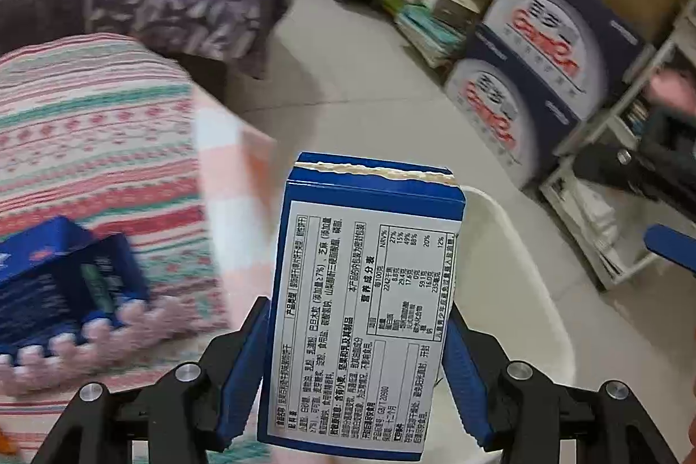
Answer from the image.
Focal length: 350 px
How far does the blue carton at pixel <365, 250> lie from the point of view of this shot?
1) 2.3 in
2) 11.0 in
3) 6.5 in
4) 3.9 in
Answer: 4) 3.9 in
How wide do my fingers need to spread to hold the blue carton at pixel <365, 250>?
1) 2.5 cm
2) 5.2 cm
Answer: 2) 5.2 cm
